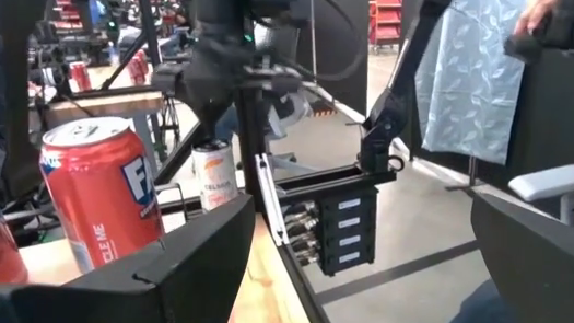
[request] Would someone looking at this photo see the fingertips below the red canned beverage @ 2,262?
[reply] No.
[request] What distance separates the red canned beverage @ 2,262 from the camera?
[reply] 0.254 m.
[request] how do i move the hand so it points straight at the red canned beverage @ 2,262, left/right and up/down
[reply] Left 0.251 m, down 0.108 m.
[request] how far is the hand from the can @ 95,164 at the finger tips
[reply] 0.211 m.
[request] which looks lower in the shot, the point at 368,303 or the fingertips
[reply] The point at 368,303.
